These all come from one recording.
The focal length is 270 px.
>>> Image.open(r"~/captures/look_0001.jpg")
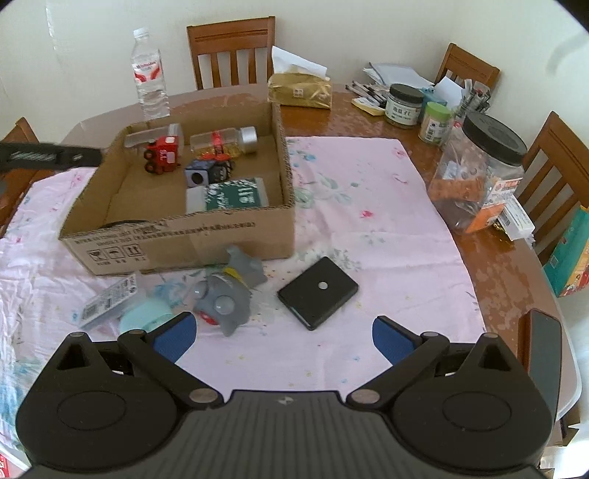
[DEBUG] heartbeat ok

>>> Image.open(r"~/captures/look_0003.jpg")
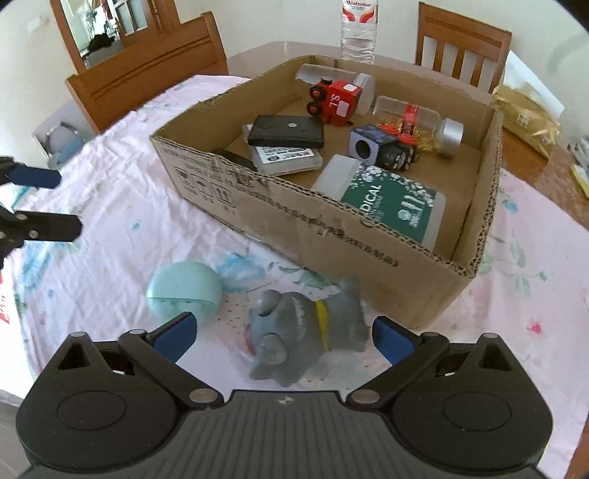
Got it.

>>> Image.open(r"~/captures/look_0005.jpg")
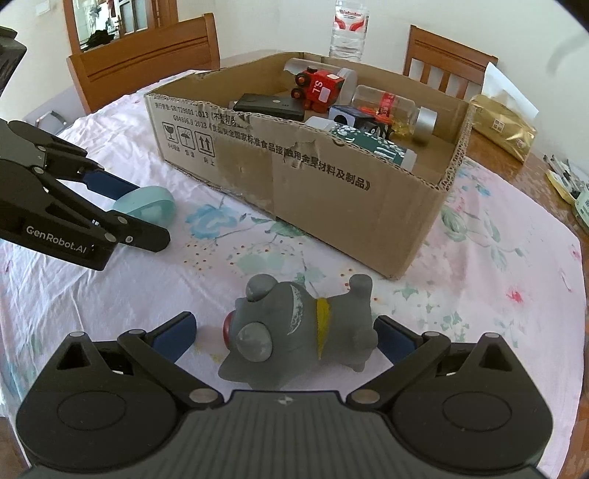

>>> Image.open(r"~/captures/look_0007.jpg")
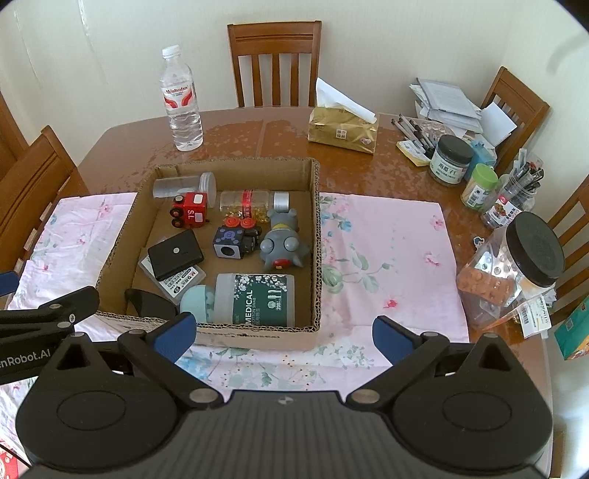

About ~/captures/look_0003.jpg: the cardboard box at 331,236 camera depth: 14.4 cm
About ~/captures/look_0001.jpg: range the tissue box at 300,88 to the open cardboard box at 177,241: 41.7 cm
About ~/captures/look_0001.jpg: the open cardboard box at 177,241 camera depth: 24.4 cm
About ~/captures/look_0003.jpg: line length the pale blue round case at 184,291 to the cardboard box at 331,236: 10.5 cm
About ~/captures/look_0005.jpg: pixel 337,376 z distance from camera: 13.4 cm
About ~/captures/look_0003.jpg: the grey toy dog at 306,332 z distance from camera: 13.3 cm
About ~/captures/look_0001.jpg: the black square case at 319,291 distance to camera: 26.2 cm
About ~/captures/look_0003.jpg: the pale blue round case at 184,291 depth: 17.8 cm
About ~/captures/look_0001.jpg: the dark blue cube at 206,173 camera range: 31.1 cm
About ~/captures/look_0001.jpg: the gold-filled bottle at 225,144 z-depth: 34.5 cm
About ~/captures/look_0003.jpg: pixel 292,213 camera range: 15.1 cm
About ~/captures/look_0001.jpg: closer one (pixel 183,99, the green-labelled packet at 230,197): The green-labelled packet at 230,197
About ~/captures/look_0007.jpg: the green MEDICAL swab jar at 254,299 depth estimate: 27.5 cm
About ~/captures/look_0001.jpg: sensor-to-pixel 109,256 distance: 24.7 cm
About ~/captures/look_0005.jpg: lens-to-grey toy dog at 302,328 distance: 10.7 cm
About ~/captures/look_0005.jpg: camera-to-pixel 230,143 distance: 17.1 cm
